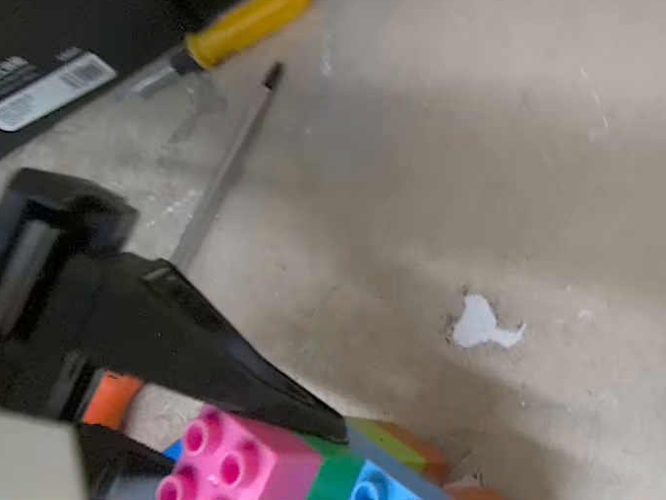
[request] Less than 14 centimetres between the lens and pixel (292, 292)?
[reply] no
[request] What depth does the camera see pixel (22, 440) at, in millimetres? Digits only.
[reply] 110
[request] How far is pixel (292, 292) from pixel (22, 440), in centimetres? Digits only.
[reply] 21.8
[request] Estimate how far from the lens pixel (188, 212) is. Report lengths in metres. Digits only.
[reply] 0.387
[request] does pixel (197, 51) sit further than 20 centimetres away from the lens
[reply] yes
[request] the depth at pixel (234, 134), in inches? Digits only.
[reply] 15.1
